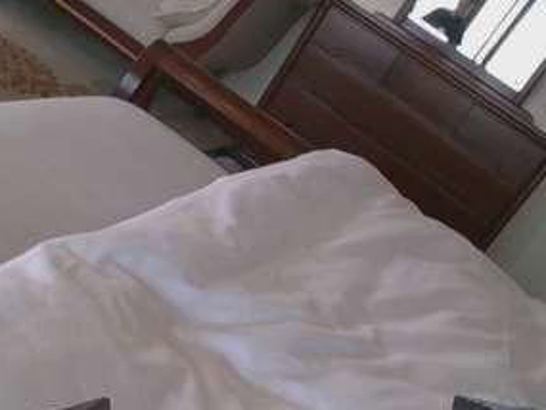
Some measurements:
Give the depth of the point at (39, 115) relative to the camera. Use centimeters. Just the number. 137.6
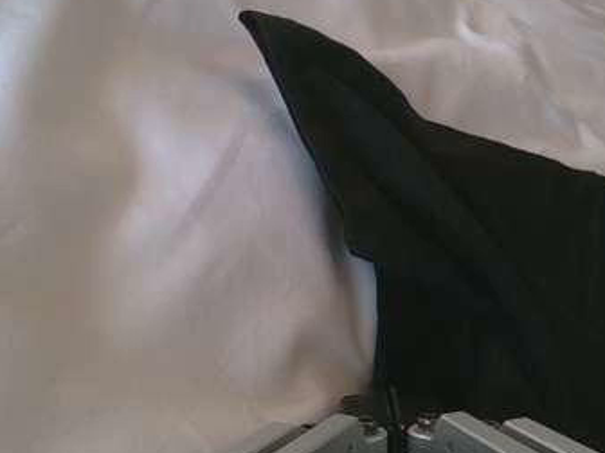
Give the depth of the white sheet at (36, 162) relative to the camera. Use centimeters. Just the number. 16.9
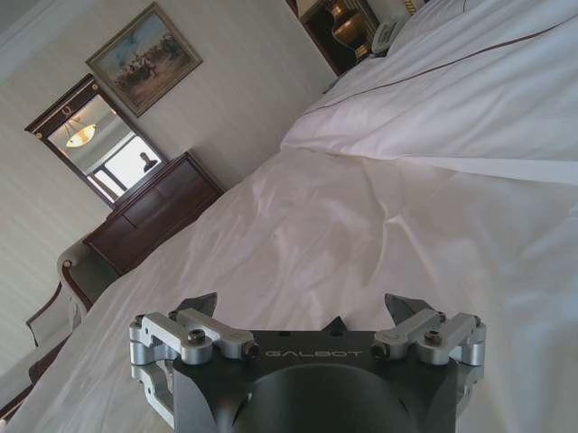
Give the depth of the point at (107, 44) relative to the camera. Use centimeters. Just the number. 299.8
